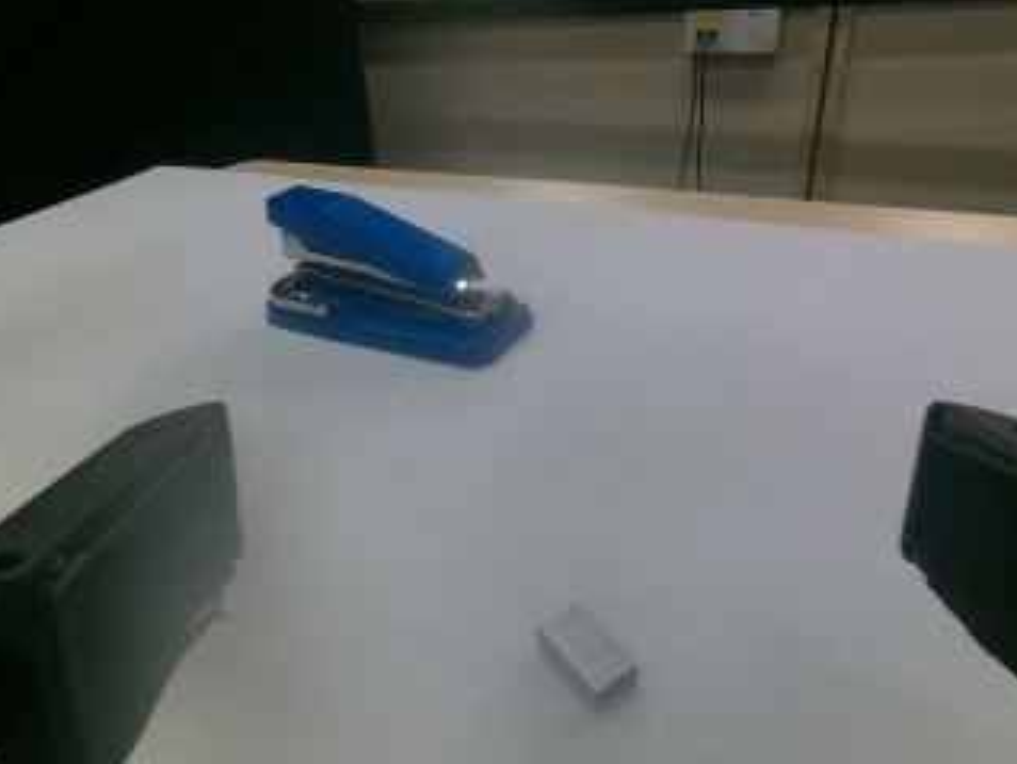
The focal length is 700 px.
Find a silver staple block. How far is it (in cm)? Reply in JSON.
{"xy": [577, 644], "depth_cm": 17.1}
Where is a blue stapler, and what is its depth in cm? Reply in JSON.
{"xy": [378, 292], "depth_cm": 32.0}
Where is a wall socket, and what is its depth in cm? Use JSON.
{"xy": [743, 30], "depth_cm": 129.4}
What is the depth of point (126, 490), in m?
0.068
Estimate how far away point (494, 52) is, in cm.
149.4
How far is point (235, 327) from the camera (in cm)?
35.1
